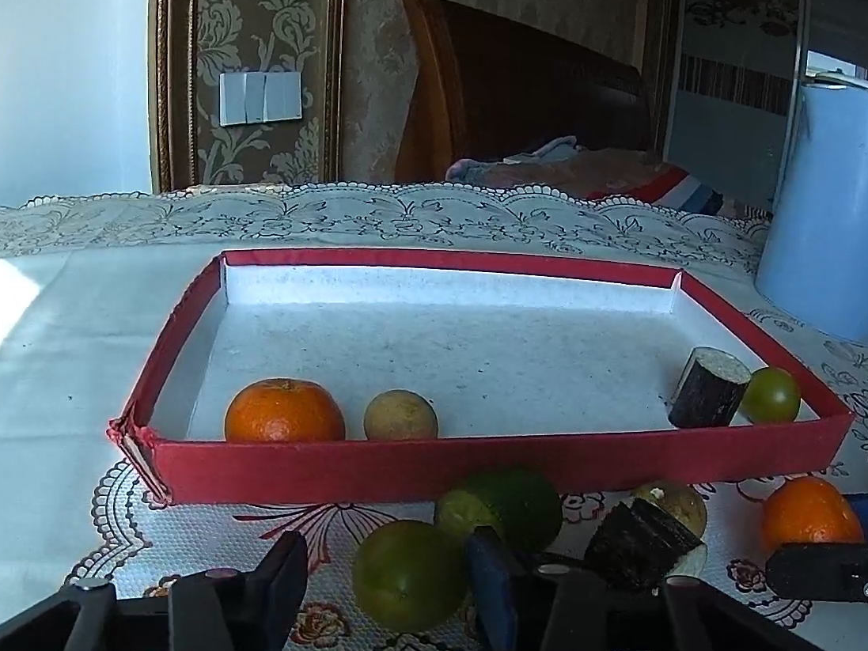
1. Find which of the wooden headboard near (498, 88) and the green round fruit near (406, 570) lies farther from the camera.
Measured from the camera, the farther of the wooden headboard near (498, 88) and the green round fruit near (406, 570) is the wooden headboard.
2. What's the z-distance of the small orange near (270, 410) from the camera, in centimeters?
Relative to the camera, the small orange near (270, 410) sits at a depth of 20.1 cm.
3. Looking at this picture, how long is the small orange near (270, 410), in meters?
Judging from the image, the small orange near (270, 410) is about 0.040 m long.
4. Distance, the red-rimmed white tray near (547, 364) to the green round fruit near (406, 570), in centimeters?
Measured point to point, the red-rimmed white tray near (547, 364) and the green round fruit near (406, 570) are 19.5 cm apart.
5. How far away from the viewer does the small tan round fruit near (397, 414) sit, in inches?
Looking through the camera, the small tan round fruit near (397, 414) is about 8.7 in away.
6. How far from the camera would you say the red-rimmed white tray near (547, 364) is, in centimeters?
In camera coordinates, the red-rimmed white tray near (547, 364) has a depth of 31.0 cm.
